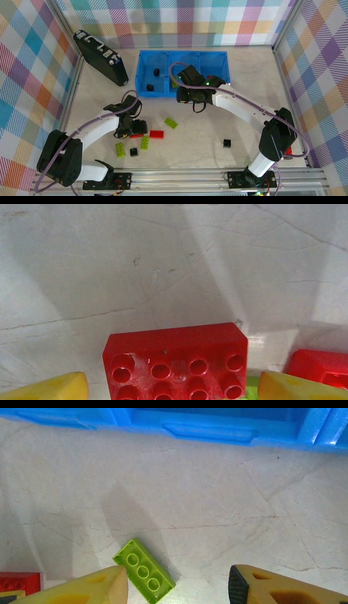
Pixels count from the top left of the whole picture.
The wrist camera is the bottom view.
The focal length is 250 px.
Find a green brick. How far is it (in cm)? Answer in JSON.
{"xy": [144, 572], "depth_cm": 25.2}
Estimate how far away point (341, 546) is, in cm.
21.7
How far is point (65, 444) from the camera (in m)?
0.289
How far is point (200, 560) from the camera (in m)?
0.247
